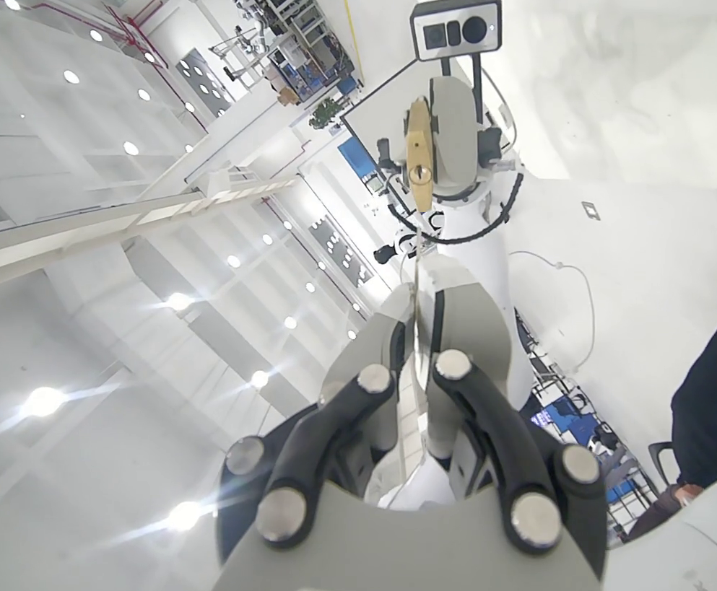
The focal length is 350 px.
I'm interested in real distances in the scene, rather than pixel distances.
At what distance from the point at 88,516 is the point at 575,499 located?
4.055m

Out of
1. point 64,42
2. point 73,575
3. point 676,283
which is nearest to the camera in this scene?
point 676,283

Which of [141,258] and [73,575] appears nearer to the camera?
[73,575]

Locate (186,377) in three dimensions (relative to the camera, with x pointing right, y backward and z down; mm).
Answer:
(-1841, -3941, 868)

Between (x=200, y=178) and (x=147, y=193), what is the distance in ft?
2.732

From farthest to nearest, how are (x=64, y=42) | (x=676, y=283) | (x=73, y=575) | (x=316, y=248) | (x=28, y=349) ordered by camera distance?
(x=316, y=248)
(x=64, y=42)
(x=28, y=349)
(x=73, y=575)
(x=676, y=283)

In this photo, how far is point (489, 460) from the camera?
0.231ft

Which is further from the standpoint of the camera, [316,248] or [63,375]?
[316,248]

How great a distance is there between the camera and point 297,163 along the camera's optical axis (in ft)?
20.291

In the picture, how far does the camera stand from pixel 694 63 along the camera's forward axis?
18.4 cm

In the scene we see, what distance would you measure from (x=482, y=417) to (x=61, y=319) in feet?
14.279

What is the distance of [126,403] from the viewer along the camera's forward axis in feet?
11.591

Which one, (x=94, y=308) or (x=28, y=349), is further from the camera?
(x=94, y=308)

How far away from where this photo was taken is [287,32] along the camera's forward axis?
14.975 ft

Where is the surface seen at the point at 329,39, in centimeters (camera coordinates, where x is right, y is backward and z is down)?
(-40.1, -468.6, -363.4)

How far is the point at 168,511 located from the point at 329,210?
190.09 inches

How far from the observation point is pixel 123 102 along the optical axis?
4.671 metres

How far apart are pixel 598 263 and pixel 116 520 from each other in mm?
4369

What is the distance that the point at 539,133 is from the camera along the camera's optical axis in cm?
44.8

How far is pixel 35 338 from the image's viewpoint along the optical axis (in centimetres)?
314.9

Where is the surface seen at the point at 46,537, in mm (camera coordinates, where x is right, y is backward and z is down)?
(-2366, -2655, 1837)

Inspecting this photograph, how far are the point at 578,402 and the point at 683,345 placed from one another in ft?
9.674

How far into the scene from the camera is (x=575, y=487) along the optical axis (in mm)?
61
